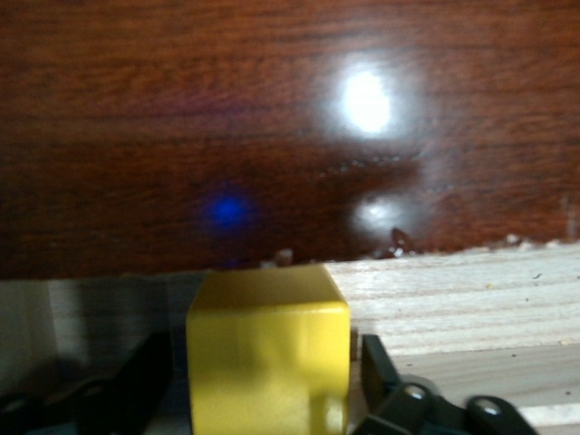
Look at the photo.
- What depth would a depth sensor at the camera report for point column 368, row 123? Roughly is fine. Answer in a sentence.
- That's 60 millimetres.
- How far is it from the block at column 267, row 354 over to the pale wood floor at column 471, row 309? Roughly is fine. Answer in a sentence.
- It comes to 108 millimetres.
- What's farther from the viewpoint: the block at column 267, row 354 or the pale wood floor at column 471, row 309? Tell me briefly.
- The pale wood floor.
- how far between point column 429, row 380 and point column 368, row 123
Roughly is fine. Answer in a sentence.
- They're about 127 millimetres apart.
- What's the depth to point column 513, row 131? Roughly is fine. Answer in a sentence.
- I'd say 62 millimetres.
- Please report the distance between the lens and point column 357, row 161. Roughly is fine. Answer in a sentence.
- It's about 61 millimetres away.
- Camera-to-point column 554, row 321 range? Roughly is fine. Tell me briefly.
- Approximately 166 millimetres.
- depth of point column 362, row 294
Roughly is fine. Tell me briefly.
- Around 155 millimetres.
